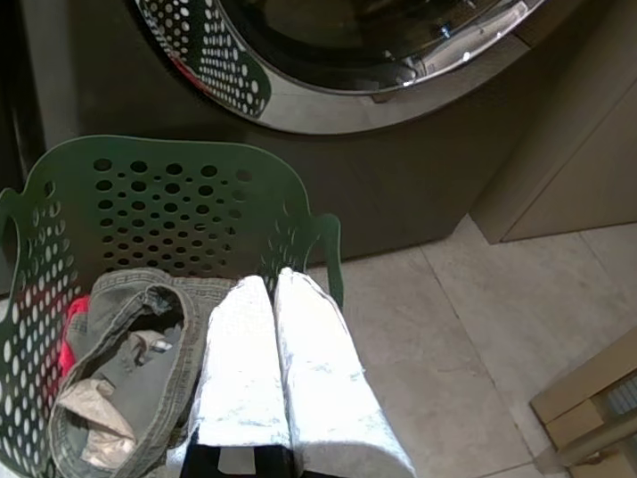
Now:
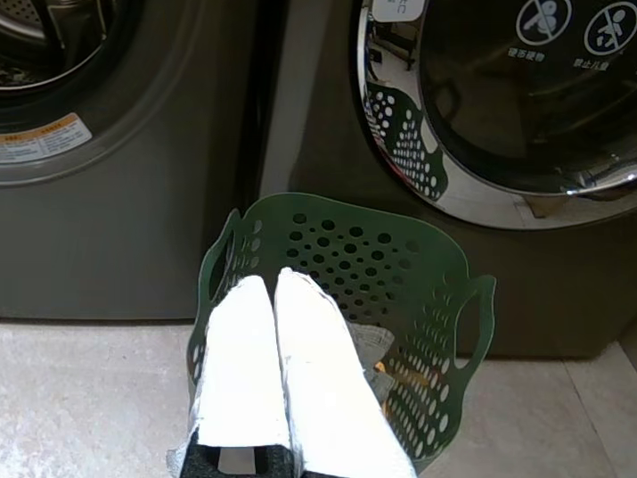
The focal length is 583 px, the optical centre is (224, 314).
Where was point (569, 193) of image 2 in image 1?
[406, 84]
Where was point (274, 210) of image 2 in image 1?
[69, 159]
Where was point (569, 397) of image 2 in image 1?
[430, 284]
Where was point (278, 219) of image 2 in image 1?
[77, 170]
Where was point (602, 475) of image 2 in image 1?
[468, 360]
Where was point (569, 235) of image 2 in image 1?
[412, 126]
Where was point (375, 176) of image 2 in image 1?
[179, 96]
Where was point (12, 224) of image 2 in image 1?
out of view
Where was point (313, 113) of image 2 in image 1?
[81, 32]
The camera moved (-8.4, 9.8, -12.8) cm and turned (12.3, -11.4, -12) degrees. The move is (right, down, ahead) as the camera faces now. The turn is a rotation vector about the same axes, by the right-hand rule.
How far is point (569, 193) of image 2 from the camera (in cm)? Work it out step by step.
In image 1: (406, 84)
Lens distortion: small
Without the rotation = (406, 84) rotated by (-12.3, 11.4, 12) degrees = (563, 260)
Parallax in y = 260 - 193 = 67 px
Pixels from centre = 260 - 314 = -54 px
Depth = (focal length * move down - pixels from centre * move ahead) / parallax = (583 * 9.8 - (-54) * (-12.8)) / 67 = (5713.4 - 691.2) / 67 = 5022.2 / 67 = 75.0 cm
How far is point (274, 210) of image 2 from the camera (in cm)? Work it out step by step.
In image 1: (69, 159)
Lens distortion: small
Without the rotation = (69, 159) rotated by (-12.3, 11.4, 12) degrees = (212, 274)
Parallax in y = 274 - 210 = 64 px
Pixels from centre = 274 - 314 = -40 px
Depth = (focal length * move down - pixels from centre * move ahead) / parallax = (583 * 9.8 - (-40) * (-12.8)) / 64 = (5713.4 - 512) / 64 = 5201.4 / 64 = 81.3 cm
